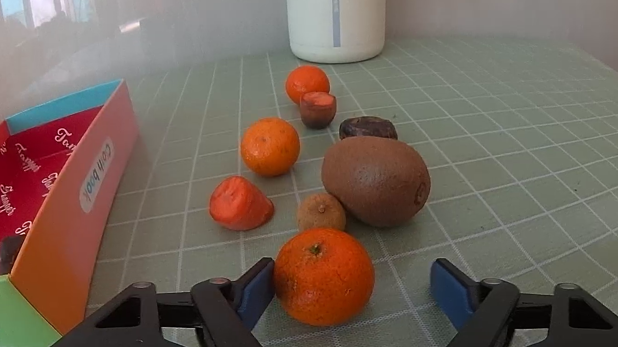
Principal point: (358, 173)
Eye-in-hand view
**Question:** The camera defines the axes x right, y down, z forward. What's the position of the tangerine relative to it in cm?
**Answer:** (-1.1, 3.5, 12.4)

